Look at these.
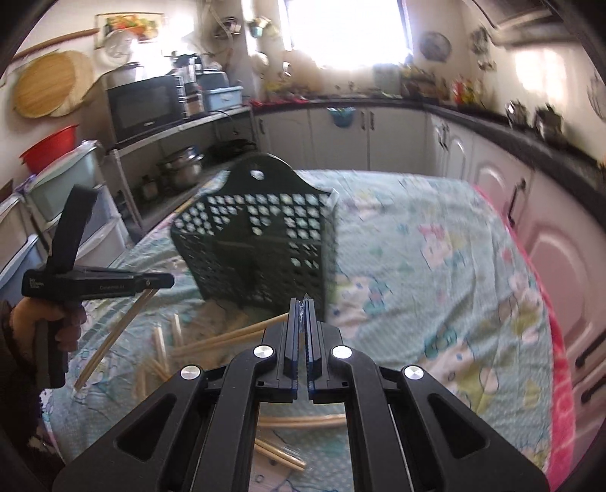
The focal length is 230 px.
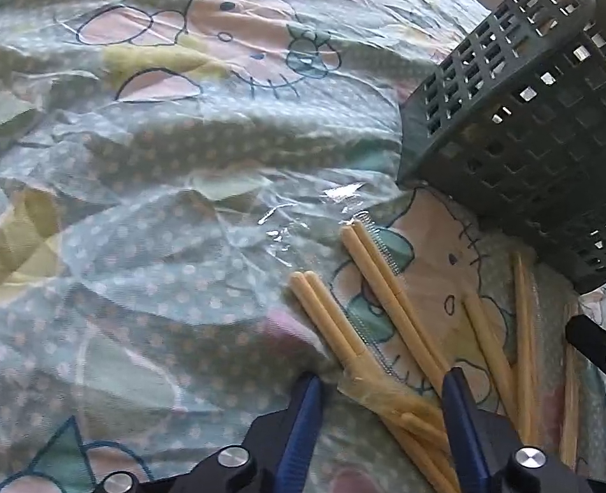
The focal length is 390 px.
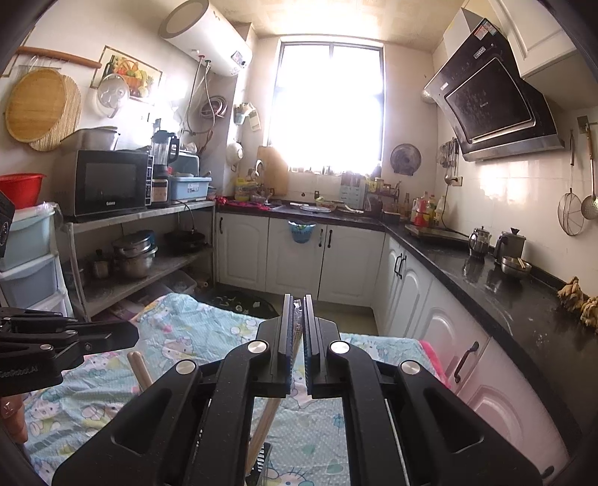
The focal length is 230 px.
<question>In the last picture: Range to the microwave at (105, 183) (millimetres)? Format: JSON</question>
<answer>{"estimate_mm": 668}</answer>
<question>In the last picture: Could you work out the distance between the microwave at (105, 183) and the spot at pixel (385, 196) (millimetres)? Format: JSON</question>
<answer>{"estimate_mm": 1984}</answer>
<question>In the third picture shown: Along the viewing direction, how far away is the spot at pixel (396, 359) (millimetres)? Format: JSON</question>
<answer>{"estimate_mm": 454}</answer>
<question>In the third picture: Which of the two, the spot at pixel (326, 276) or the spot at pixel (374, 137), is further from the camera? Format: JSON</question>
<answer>{"estimate": "spot at pixel (374, 137)"}</answer>
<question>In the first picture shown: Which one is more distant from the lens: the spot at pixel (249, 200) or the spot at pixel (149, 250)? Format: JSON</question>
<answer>{"estimate": "spot at pixel (149, 250)"}</answer>
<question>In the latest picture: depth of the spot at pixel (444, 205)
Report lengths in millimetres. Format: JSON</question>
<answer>{"estimate_mm": 1472}</answer>
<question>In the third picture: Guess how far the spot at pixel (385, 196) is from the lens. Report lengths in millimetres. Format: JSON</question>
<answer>{"estimate_mm": 1878}</answer>
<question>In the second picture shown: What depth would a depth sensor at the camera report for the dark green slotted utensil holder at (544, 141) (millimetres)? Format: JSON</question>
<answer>{"estimate_mm": 144}</answer>
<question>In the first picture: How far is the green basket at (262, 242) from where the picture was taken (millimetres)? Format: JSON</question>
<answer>{"estimate_mm": 200}</answer>
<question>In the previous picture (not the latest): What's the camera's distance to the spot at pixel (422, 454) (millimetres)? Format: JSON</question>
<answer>{"estimate_mm": 112}</answer>
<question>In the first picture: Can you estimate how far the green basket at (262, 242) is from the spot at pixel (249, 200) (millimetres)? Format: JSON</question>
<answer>{"estimate_mm": 86}</answer>
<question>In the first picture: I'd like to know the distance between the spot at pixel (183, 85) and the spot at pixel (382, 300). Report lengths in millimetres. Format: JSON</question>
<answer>{"estimate_mm": 1364}</answer>
